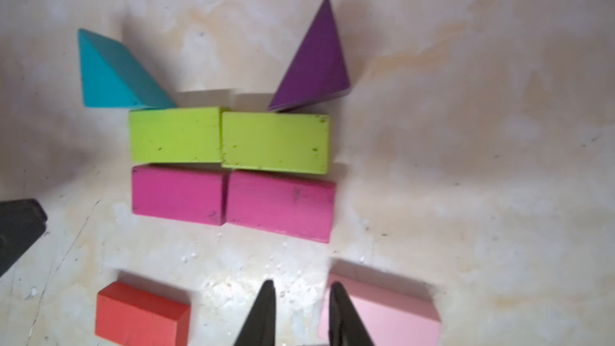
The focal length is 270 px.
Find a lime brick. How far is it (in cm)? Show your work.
Location: (273, 142)
Endpoints: (222, 140), (328, 144)
Size in the image = sqrt((328 - 222)^2 + (144 - 140)^2) = 106 px
True size ≈ 5.9 cm
Depth = focal length * true size / size in the image = 270 * 5.9 / 106 = 15.0 cm
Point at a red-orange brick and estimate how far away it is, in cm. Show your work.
Location: (142, 321)
Endpoints: (96, 307), (188, 337)
Size in the image = sqrt((188 - 96)^2 + (337 - 307)^2) = 97 px
True size ≈ 6.4 cm
Depth = focal length * true size / size in the image = 270 * 6.4 / 97 = 17.8 cm
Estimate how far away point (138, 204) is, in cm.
16.7
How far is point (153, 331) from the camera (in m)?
0.171
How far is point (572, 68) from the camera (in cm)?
13.1
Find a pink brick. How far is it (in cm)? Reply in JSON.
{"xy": [402, 321], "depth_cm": 14.0}
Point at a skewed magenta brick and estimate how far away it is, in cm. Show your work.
Location: (179, 194)
Endpoints: (176, 219), (181, 168)
Size in the image = sqrt((181 - 176)^2 + (219 - 168)^2) = 51 px
True size ≈ 2.9 cm
Depth = focal length * true size / size in the image = 270 * 2.9 / 51 = 15.4 cm
